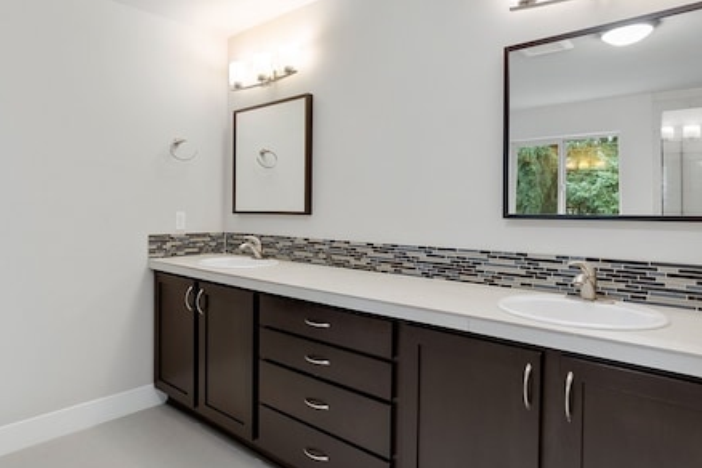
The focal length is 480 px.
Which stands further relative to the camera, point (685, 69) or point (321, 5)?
point (321, 5)

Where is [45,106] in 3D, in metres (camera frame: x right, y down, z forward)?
(-1.63, -0.68, 2.39)

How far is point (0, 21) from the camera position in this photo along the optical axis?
7.22 feet

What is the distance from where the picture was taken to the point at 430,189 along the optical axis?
2.35m

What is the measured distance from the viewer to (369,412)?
73.3 inches

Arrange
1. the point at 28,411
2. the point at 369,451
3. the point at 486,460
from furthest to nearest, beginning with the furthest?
the point at 28,411, the point at 369,451, the point at 486,460

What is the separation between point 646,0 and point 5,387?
329 centimetres

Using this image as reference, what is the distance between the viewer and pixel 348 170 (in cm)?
268

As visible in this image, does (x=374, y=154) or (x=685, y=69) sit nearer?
(x=685, y=69)

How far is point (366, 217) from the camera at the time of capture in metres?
2.61

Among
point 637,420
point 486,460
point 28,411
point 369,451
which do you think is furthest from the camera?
point 28,411

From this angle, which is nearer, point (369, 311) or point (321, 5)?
point (369, 311)

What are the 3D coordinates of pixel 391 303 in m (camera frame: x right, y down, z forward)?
(0.14, 0.25, 1.76)

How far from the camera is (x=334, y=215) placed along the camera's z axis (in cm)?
276

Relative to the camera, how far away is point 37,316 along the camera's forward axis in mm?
2437

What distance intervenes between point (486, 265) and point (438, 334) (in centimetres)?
62

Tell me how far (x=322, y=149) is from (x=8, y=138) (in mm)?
1655

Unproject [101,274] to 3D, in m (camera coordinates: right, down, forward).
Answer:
(-1.46, 0.24, 2.69)

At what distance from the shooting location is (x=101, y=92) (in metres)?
2.61

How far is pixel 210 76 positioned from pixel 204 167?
63 cm

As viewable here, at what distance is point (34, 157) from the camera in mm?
2370

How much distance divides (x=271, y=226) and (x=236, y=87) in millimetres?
969

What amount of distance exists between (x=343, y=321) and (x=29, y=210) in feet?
5.83
